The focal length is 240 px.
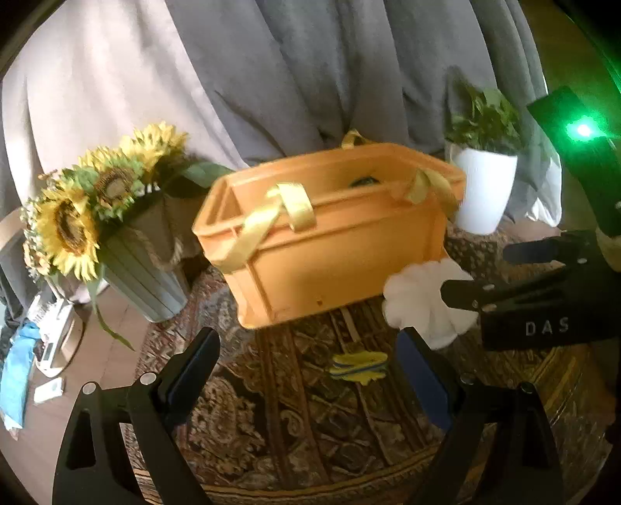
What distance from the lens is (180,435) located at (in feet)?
0.577

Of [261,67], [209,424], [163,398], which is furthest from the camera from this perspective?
[261,67]

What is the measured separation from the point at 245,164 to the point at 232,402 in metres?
0.413

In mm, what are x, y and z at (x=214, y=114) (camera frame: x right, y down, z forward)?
(-176, -281, 359)

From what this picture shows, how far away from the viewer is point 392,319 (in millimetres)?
217

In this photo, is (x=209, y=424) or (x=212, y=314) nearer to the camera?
(x=209, y=424)

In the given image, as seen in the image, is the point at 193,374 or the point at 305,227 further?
the point at 305,227

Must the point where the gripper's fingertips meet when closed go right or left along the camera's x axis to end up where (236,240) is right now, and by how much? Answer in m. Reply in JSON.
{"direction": "left", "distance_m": 0.059}

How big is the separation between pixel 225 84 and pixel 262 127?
107 mm

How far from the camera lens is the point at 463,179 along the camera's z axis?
0.210 meters

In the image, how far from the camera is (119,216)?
15.7cm

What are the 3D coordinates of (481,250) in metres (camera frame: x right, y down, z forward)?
(0.288, -0.023, 0.317)

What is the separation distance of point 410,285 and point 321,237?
101 mm

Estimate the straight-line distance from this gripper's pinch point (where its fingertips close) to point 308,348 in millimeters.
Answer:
133

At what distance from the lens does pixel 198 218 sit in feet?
0.716

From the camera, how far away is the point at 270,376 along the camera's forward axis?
0.230m

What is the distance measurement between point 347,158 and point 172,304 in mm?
354

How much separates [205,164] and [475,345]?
1.445 ft

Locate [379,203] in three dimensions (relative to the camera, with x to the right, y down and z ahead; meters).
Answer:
(0.069, -0.058, 0.215)

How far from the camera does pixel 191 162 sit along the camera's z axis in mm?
320

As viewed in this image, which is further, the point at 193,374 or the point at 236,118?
the point at 236,118

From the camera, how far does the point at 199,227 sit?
200mm

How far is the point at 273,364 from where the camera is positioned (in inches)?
9.50

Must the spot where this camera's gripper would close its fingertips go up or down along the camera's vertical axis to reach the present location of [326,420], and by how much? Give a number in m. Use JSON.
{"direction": "down", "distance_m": 0.108}

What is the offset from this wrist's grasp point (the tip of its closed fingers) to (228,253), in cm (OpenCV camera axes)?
(-7.0, -4.4, 7.1)

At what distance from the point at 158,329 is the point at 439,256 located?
0.417 metres

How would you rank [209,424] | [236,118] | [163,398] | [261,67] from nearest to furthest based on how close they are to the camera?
[163,398]
[209,424]
[261,67]
[236,118]
